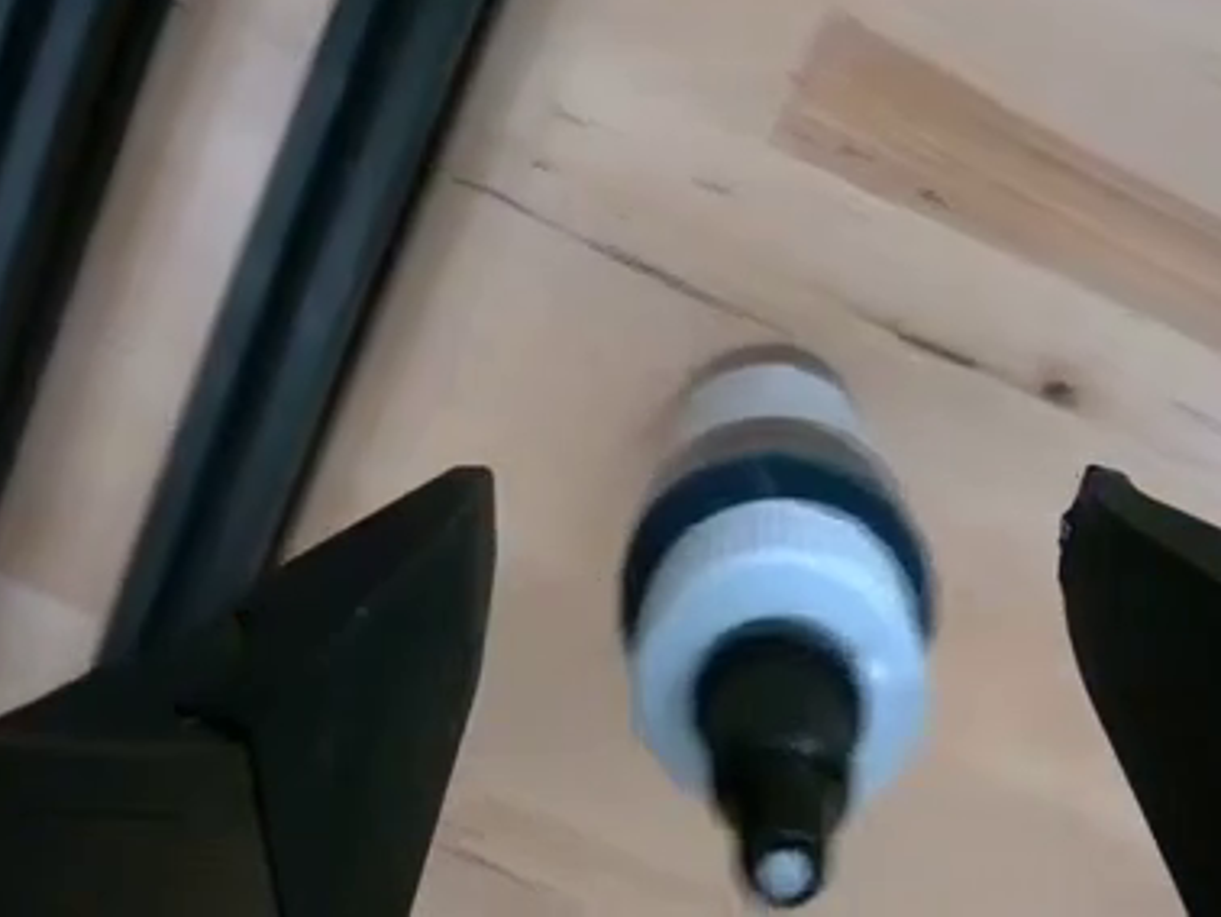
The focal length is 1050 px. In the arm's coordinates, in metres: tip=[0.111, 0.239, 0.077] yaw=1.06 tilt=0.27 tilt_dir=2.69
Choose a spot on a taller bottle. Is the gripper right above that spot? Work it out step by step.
Taller bottle: pixel (770, 576)
Going straight down, the gripper lands at: (796, 529)
Error right in the picture ≈ -0.004 m
Error up in the picture ≈ 0.000 m
Picture right, in the arm's axes = (cos(yaw), sin(yaw)) = (cos(1.06), sin(1.06)) = (0.489, 0.872)
Picture up, in the arm's axes = (-sin(yaw), cos(yaw)) = (-0.872, 0.489)
Move = error right × picture right + error up × picture up = -0.004 × (0.489, 0.872) + 0.000 × (-0.872, 0.489) = (-0.002, -0.003) m
New position = tip + move = (0.111, 0.239) + (-0.002, -0.003) = (0.109, 0.236) m
Length of the move = √((-0.002)² + (-0.003)²) = 0.004 m
Lined up (within 0.02 m)? 0.004 < 0.02, so yes
